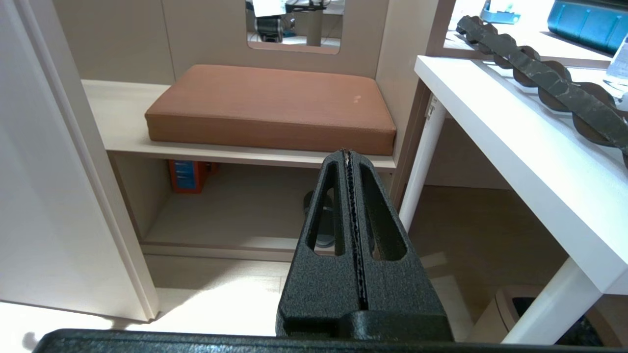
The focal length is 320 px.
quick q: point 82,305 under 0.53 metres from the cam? no
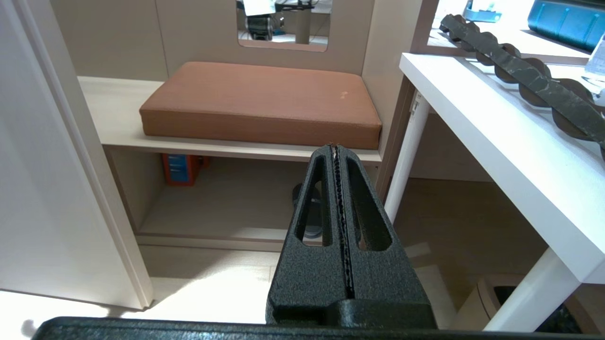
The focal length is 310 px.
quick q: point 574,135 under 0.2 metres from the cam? no
